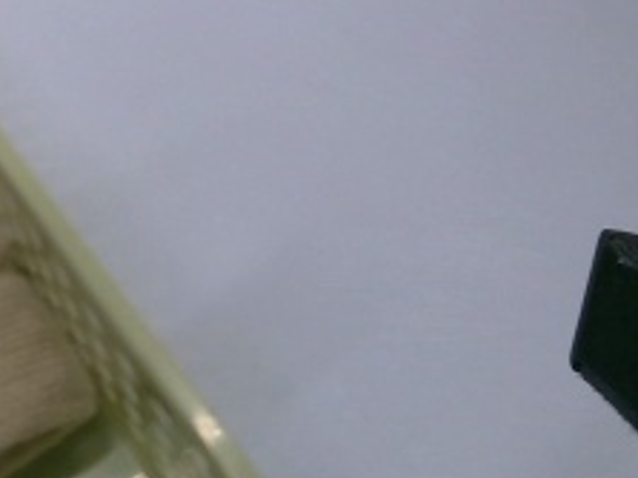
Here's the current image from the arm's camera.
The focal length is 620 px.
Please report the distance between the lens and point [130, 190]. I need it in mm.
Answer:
252 mm
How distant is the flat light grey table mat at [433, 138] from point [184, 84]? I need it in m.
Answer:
0.119 m
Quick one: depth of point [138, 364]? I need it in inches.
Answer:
5.1 in
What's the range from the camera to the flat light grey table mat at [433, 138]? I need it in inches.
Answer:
11.7 in
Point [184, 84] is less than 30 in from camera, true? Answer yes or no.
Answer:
Yes
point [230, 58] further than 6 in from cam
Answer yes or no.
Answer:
Yes
